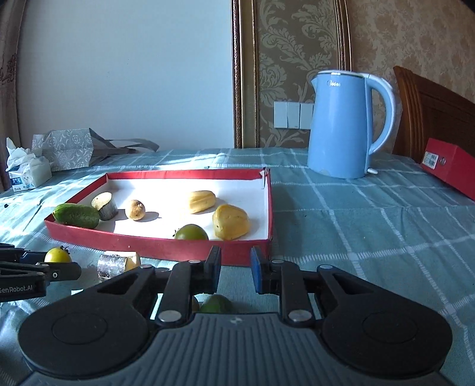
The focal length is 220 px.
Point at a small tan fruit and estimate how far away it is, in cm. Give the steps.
Pixel: (134, 208)
Edge pixels: (135, 199), (135, 220)
Apparent size = 220 - 199 = 21 px
True size ≈ 2.9 cm
Depth = focal length × true size / apparent size = 220 × 2.9 / 21 = 30.4 cm
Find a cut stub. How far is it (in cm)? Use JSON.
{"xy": [103, 202], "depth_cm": 28.2}
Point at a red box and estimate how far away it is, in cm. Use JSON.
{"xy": [234, 252], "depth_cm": 20.8}
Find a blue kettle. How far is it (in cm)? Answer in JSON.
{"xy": [342, 145], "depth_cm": 42.2}
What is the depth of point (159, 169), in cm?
51.3
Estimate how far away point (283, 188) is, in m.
0.393
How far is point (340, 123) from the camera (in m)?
0.411
